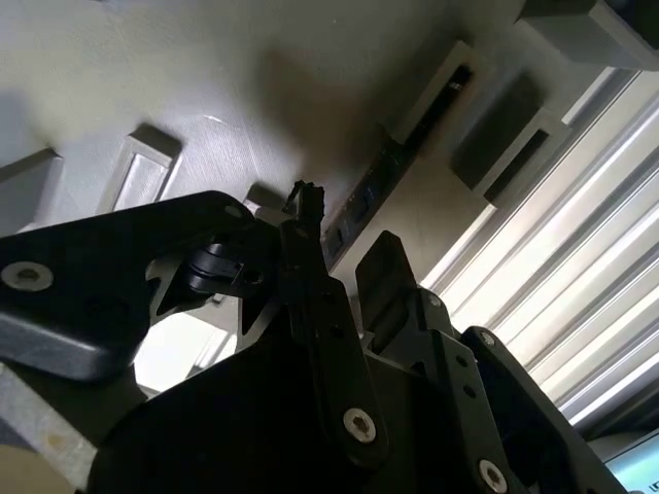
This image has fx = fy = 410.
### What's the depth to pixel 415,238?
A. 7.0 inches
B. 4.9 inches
A. 7.0 inches

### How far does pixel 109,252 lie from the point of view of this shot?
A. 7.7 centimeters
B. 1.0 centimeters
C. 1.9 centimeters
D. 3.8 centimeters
A. 7.7 centimeters

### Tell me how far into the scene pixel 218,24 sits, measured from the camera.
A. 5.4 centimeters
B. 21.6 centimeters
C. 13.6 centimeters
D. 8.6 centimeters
C. 13.6 centimeters

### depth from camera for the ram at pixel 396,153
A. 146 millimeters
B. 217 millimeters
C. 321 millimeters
A. 146 millimeters

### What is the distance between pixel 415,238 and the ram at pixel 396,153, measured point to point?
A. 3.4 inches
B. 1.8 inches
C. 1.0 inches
B. 1.8 inches

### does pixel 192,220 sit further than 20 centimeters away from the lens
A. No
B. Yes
A. No

